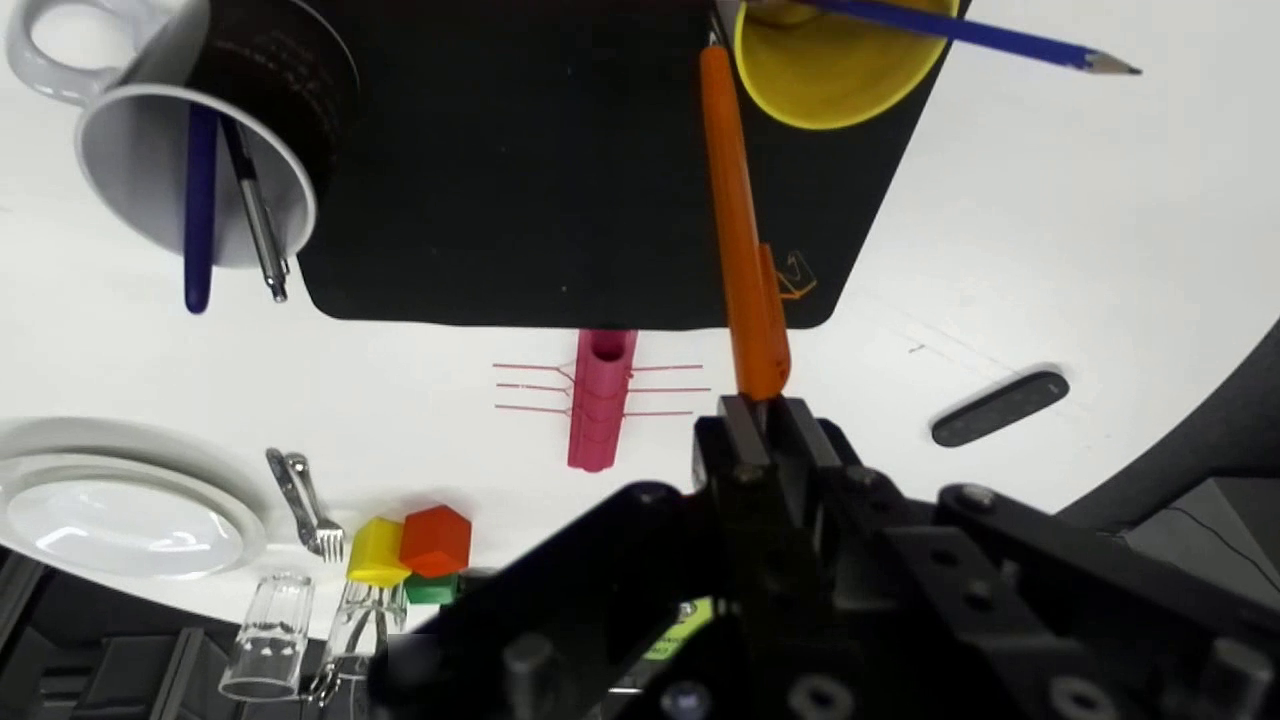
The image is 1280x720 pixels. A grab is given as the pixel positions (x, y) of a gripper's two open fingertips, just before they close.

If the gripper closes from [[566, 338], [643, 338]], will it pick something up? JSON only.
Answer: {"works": false, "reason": "slips"}

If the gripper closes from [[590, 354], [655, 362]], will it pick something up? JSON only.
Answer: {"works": false, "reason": "finger_hits_object"}

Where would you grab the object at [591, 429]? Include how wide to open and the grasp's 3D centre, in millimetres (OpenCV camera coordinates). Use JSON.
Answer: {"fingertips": [[564, 407], [635, 408]], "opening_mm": 59, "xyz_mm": [-25, 41, 570]}

